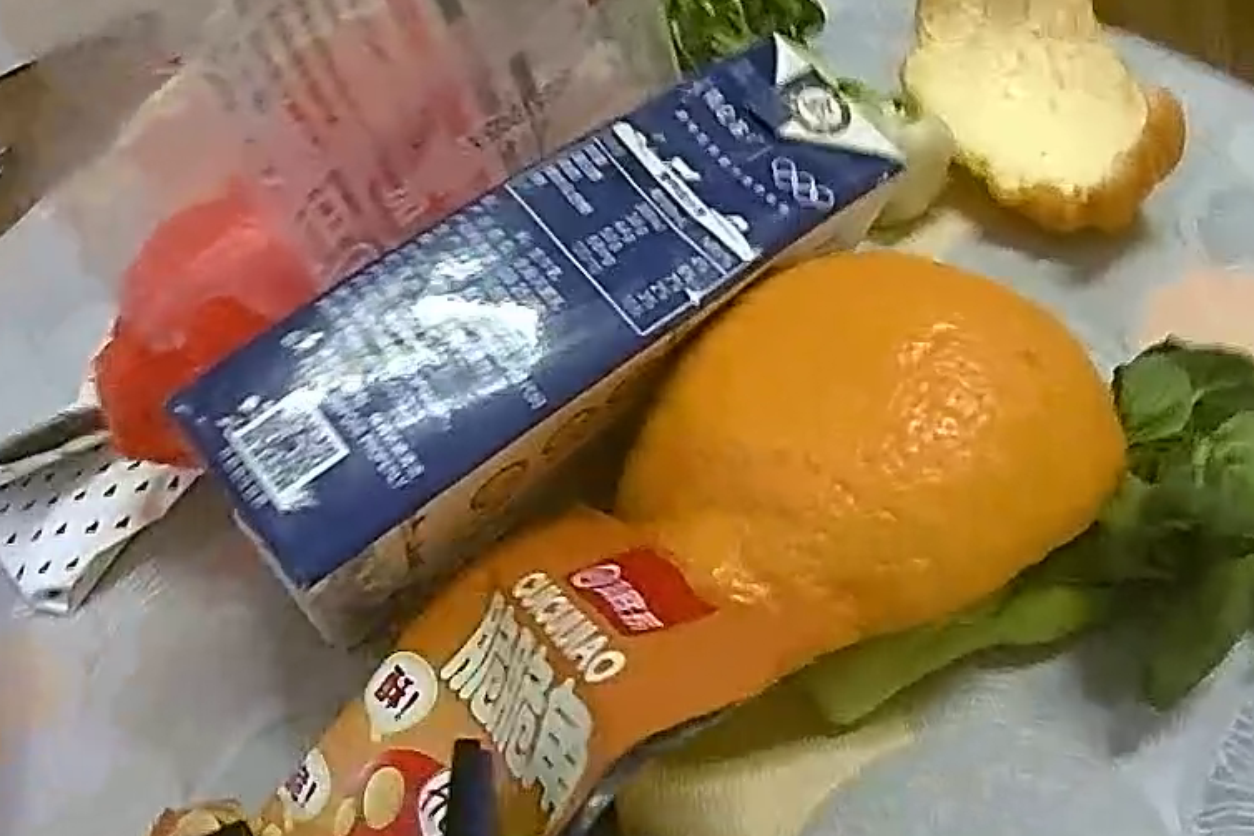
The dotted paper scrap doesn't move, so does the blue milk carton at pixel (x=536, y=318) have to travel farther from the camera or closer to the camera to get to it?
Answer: farther
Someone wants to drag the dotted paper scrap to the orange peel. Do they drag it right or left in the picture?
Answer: right
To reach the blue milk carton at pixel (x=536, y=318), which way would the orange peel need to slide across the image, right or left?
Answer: left
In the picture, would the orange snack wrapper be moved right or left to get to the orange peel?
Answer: right
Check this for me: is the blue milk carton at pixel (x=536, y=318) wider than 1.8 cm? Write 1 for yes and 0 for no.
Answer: 1
